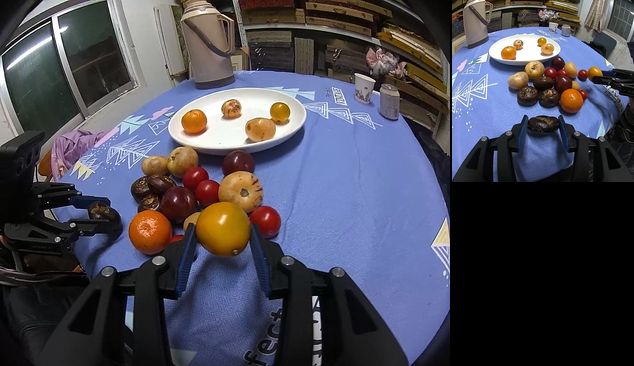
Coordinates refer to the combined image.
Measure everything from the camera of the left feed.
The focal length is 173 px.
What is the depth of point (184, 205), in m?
0.171
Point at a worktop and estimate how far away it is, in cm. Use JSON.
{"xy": [352, 183], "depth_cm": 18.0}
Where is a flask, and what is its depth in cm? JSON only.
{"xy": [209, 48], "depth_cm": 43.4}
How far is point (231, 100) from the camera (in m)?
0.317
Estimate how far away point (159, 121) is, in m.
0.424
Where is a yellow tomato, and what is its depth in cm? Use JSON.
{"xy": [222, 228], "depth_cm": 10.3}
